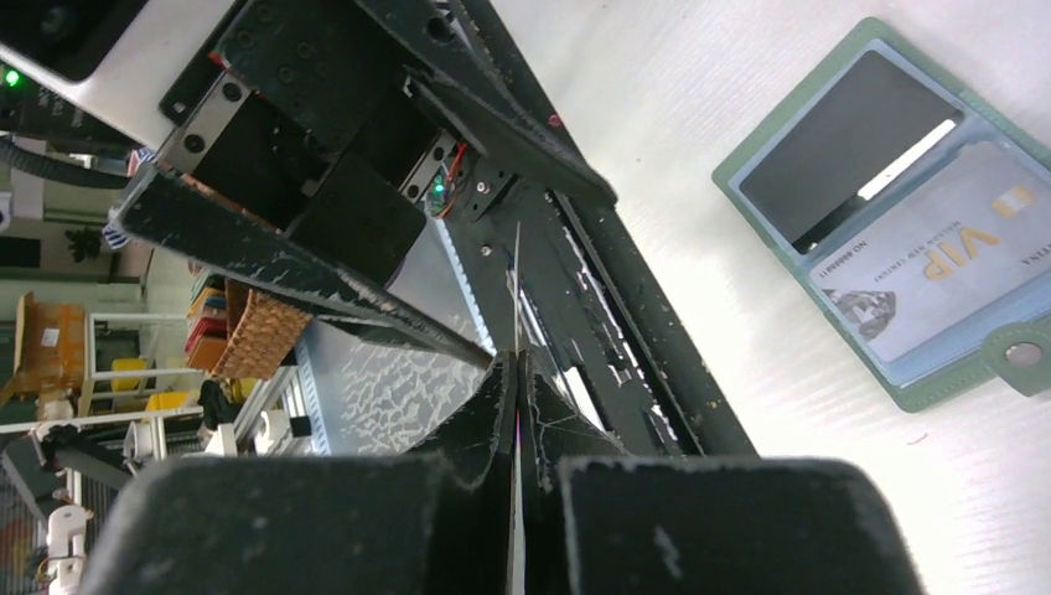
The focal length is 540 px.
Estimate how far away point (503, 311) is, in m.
0.44
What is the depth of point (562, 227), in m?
0.40
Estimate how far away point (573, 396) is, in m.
0.39
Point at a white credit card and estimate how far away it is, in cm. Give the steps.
Location: (953, 248)
Edge pixels: (903, 200), (987, 304)
Size in pixels = √((987 - 903)² + (304 - 200)²) = 134 px
True size ≈ 5.4 cm
Depth = focal length × true size / size in pixels = 540 × 5.4 / 134 = 21.8 cm
